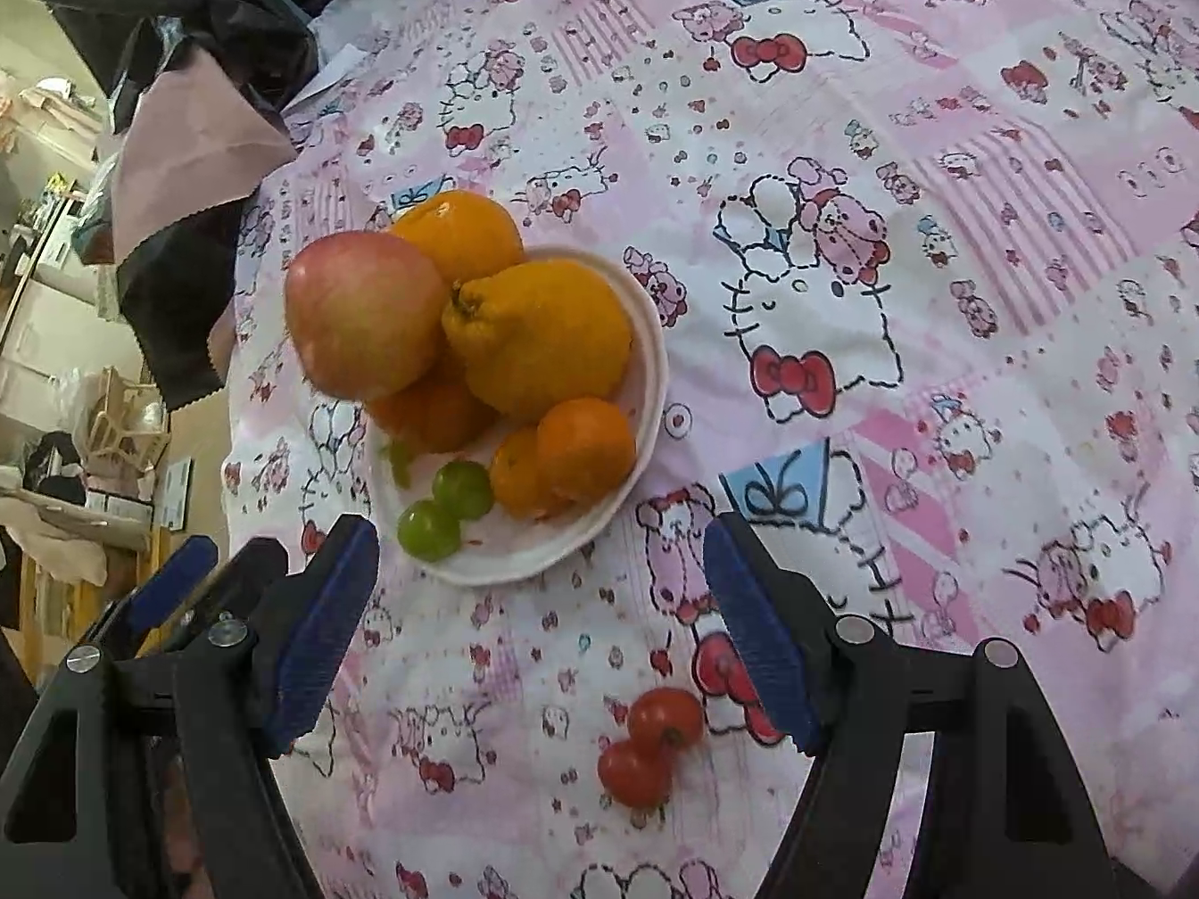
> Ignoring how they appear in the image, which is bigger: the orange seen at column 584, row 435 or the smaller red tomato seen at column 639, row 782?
The orange.
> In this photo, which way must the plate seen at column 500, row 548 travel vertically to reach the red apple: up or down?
Up.
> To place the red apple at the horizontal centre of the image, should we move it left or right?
Right.
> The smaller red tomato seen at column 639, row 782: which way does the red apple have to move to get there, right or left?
Right.
